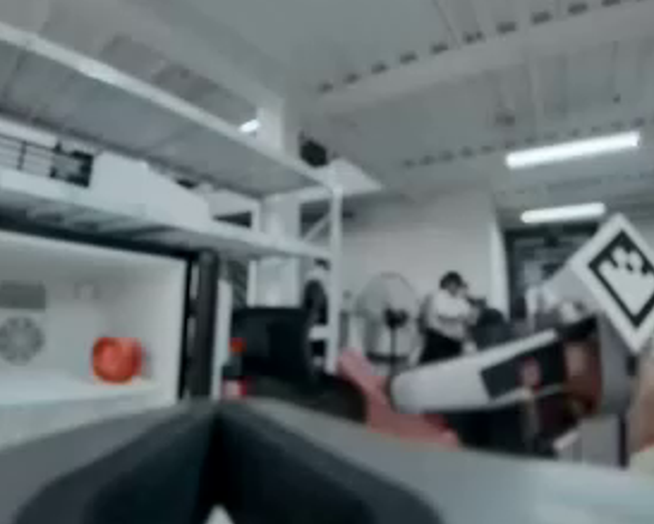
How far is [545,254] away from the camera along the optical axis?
247.70 inches

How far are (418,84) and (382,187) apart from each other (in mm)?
2291

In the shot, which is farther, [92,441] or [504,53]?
[504,53]

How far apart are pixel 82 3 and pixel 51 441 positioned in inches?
84.95

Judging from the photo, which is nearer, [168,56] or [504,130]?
[168,56]

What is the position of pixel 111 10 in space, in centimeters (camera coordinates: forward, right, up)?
(137.6, -104.7, 132.9)

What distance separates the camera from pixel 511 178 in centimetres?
474.8

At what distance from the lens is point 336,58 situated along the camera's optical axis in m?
2.445

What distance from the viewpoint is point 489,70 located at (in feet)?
7.791

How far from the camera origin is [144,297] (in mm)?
549

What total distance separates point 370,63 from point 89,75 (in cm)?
219.6

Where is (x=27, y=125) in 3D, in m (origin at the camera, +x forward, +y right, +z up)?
(1.110, -1.243, 0.580)

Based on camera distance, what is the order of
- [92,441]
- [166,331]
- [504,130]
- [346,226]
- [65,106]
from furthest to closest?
[346,226]
[504,130]
[65,106]
[166,331]
[92,441]

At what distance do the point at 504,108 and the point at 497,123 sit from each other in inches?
10.82

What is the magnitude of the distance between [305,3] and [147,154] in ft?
4.389

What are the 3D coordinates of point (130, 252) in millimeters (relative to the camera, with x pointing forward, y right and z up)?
(440, -263, 9)

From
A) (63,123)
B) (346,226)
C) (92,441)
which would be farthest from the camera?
(346,226)

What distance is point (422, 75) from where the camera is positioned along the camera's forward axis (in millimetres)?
2460

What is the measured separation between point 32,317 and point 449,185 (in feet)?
16.921

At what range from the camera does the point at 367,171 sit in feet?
13.759

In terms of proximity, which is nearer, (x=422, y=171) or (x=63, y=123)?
(x=63, y=123)

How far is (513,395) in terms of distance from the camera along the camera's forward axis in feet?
0.610

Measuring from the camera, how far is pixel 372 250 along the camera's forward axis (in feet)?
18.515
